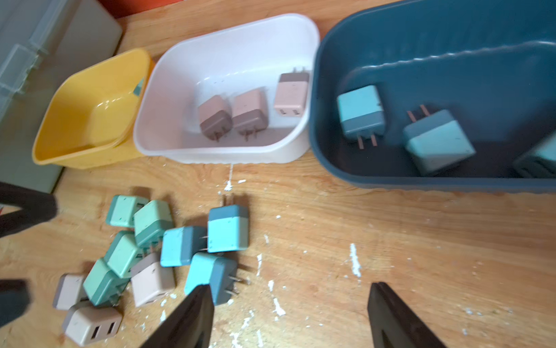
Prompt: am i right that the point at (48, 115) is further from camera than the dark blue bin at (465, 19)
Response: yes

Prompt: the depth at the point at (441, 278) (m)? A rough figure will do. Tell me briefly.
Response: About 0.19 meters from the camera.

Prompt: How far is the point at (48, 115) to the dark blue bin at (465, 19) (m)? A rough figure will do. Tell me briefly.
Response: I get 0.63 meters.

